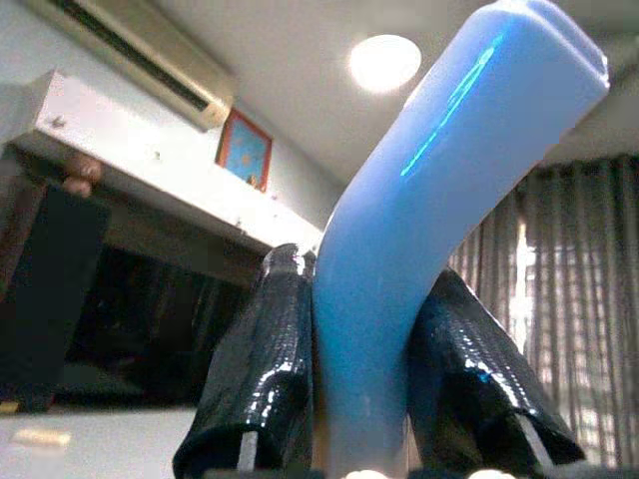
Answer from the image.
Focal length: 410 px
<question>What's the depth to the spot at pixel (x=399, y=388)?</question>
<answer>7.2 centimetres</answer>
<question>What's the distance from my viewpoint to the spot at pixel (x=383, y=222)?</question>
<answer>6.4 centimetres</answer>
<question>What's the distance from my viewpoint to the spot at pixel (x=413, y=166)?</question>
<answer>6.3 centimetres</answer>
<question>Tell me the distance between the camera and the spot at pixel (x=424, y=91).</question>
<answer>6.7 centimetres</answer>
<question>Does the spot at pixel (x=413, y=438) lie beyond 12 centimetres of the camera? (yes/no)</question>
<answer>no</answer>
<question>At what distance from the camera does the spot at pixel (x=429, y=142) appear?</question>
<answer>6.2 centimetres</answer>
